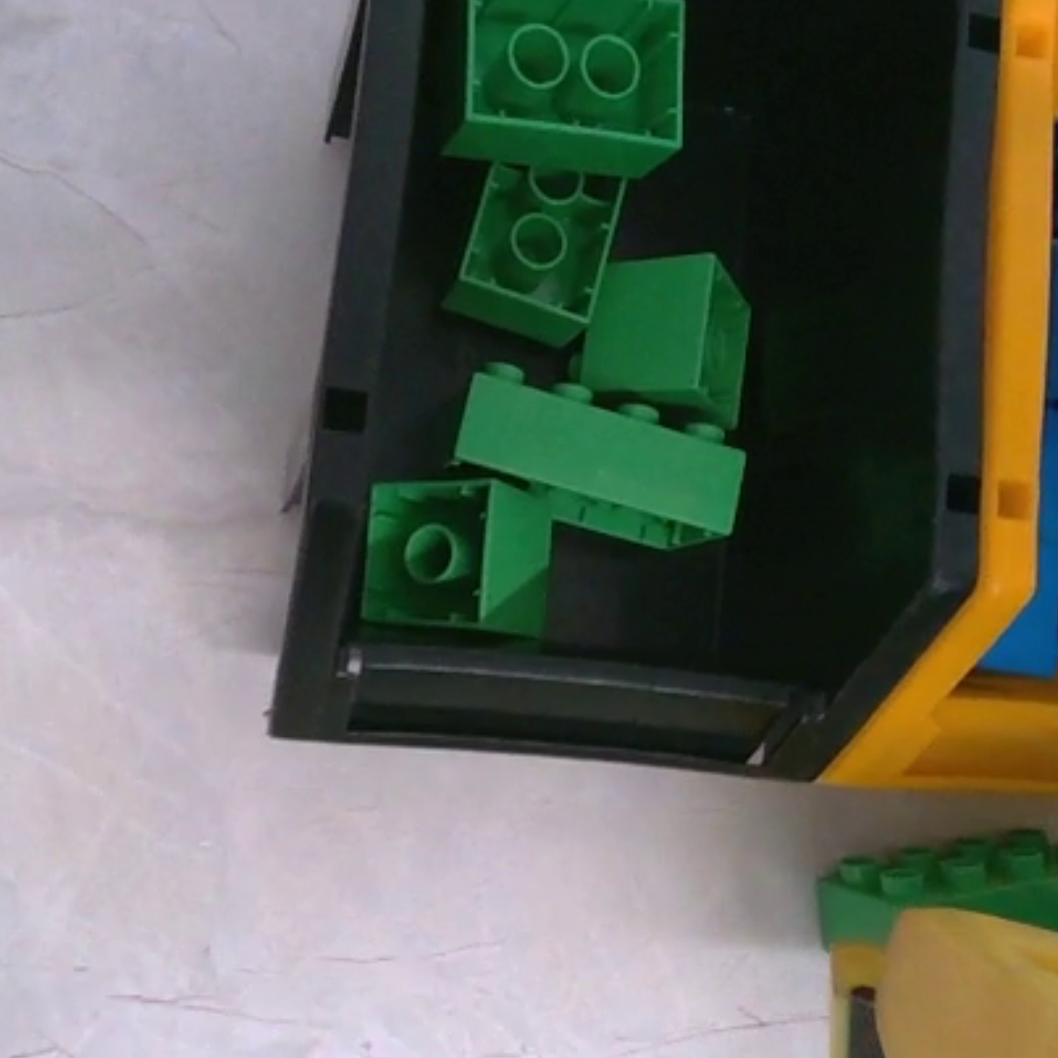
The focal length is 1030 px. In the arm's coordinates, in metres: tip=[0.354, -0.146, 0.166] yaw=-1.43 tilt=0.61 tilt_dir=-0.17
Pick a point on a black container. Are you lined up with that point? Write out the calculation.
Black container: at (833, 166)
Where the gripper would land, going straight down: (261, 810)
Gap right in the image ≈ 0.120 m
Gap up in the image ≈ 0.142 m
Image right, in the arm's axes = (cos(yaw), sin(yaw)) = (cos(-1.43), sin(-1.43)) = (0.140, -0.990)
Image up, in the arm's axes = (-sin(yaw), cos(yaw)) = (0.990, 0.140)
Move = gap right · image right + gap up · image up = 0.120 · (0.140, -0.990) + 0.142 · (0.990, 0.140) = (0.157, -0.099) m
New position = tip + move = (0.354, -0.146) + (0.157, -0.099) = (0.511, -0.245) m
Distance to move = √(0.157² + (-0.099)²) = 0.186 m
Lined up (within 0.02 m)? 0.186 ≥ 0.02, so no
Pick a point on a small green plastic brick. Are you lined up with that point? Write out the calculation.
Small green plastic brick: at (576, 64)
Where the gripper would land, going straight down: (261, 810)
Gap right in the image ≈ 0.058 m
Gap up in the image ≈ 0.154 m
Image right, in the arm's axes = (cos(yaw), sin(yaw)) = (cos(-1.43), sin(-1.43)) = (0.140, -0.990)
Image up, in the arm's axes = (-sin(yaw), cos(yaw)) = (0.990, 0.140)
Move = gap right · image right + gap up · image up = 0.058 · (0.140, -0.990) + 0.154 · (0.990, 0.140) = (0.161, -0.036) m
New position = tip + move = (0.354, -0.146) + (0.161, -0.036) = (0.515, -0.182) m
Distance to move = √(0.161² + (-0.036)²) = 0.165 m
Lined up (within 0.02 m)? 0.165 ≥ 0.02, so no
